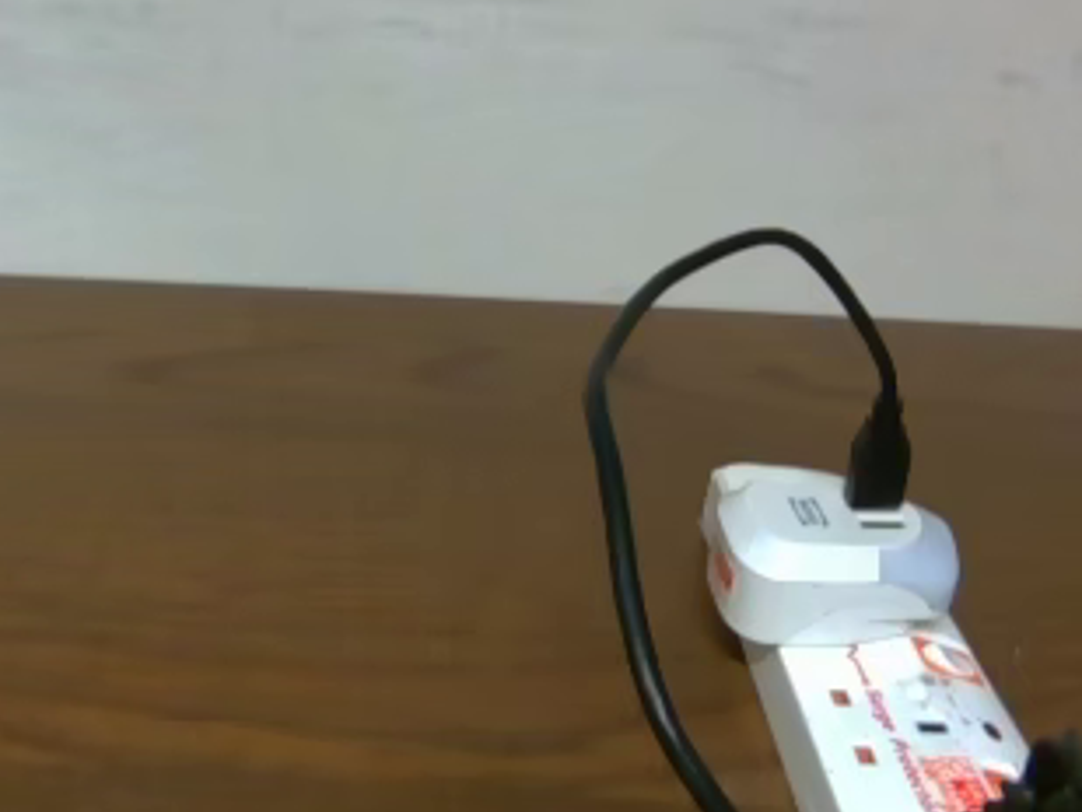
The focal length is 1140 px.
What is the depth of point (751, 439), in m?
0.498
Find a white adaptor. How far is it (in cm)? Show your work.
Pixel: (828, 575)
Endpoints: (789, 768), (992, 692)
Apparent span = √((992 - 789)² + (768 - 692)²) = 217 px
Real span ≈ 6.4 cm
Distance from the camera = focal length · real span / apparent span = 1140 · 6.4 / 217 = 33.6 cm
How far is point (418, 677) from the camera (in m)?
0.361
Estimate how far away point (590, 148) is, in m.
0.583
